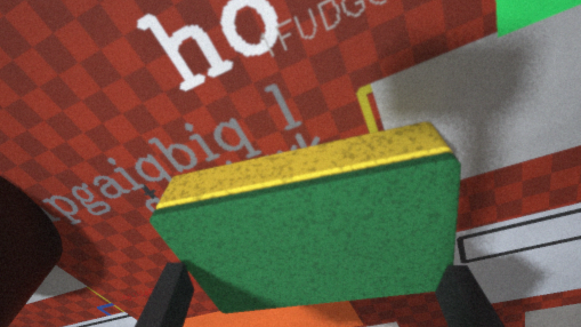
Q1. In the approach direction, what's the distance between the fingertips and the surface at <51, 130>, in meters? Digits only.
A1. 0.030

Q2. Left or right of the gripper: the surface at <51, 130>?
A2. left

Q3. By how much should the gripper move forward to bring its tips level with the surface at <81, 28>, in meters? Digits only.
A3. 0.029

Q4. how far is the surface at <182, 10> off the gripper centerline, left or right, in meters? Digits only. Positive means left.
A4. 0.046

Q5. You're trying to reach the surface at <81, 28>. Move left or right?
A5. left

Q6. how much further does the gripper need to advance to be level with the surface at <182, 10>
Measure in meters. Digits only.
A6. 0.029

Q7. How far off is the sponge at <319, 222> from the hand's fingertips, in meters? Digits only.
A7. 0.033

